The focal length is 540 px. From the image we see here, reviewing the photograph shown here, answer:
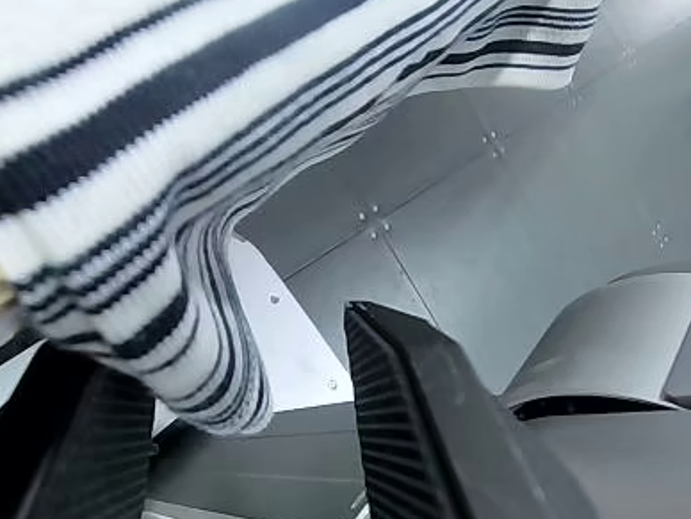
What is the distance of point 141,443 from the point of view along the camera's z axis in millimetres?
81

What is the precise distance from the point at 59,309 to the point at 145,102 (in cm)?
2.3

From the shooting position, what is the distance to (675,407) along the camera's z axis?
0.137m

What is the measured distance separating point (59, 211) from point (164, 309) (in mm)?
15

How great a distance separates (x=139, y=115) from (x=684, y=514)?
125mm

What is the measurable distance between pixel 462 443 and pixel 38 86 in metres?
0.057

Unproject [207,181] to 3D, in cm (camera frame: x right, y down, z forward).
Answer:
(-1.7, -0.9, 6.4)

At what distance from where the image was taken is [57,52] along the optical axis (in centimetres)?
4.9

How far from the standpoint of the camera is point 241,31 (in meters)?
0.065

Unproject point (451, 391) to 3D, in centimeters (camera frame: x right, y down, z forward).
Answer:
(1.3, 1.6, 6.9)

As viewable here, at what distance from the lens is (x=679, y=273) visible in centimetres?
19.2

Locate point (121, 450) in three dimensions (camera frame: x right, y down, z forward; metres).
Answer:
(-0.032, 0.027, 0.072)

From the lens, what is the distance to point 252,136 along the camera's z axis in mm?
67

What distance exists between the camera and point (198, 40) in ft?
0.197

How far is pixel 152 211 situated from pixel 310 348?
0.662 m

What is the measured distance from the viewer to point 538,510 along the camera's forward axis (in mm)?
58

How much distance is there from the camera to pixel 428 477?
6.1 centimetres
